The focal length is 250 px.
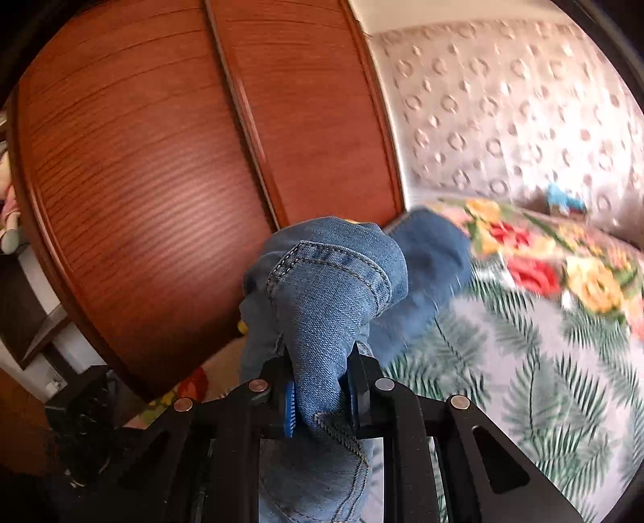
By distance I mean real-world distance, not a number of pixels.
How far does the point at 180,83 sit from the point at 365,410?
786mm

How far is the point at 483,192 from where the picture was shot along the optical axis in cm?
153.9

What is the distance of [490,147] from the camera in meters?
1.299

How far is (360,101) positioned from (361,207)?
0.474 m

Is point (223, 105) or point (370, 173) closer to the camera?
point (223, 105)

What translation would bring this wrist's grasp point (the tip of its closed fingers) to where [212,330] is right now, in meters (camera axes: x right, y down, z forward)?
(-0.334, 0.130, 0.591)

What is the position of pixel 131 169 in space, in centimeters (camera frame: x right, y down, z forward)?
(-46.8, -27.0, 45.1)

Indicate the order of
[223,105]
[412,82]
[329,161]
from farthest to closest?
[412,82] → [329,161] → [223,105]

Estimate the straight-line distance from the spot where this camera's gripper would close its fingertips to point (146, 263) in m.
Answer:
0.619

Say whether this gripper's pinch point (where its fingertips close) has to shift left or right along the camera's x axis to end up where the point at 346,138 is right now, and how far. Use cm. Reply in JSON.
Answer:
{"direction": "right", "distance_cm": 10.5}

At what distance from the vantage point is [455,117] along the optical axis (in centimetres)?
135.2

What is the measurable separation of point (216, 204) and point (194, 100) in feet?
1.047

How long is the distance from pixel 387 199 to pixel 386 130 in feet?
1.118

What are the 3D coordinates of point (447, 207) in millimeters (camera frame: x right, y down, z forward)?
(638, -347, 1094)

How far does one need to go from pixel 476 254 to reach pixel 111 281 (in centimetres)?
117.0

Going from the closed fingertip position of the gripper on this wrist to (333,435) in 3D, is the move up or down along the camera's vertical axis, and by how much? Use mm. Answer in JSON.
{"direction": "down", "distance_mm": 25}

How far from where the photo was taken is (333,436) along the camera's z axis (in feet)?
0.272

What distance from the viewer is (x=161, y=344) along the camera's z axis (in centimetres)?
61.1

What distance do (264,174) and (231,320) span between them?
1.525ft

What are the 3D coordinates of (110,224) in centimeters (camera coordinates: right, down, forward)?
(-51.9, -13.2, 45.2)

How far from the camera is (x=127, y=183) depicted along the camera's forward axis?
1.495 ft

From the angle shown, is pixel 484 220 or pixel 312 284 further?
pixel 484 220

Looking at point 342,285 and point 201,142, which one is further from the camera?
point 201,142

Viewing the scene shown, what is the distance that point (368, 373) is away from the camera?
0.302 feet

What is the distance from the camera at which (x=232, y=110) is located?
577 millimetres

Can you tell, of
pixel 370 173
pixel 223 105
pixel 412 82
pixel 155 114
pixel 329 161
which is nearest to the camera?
pixel 155 114

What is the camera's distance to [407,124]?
1673 mm
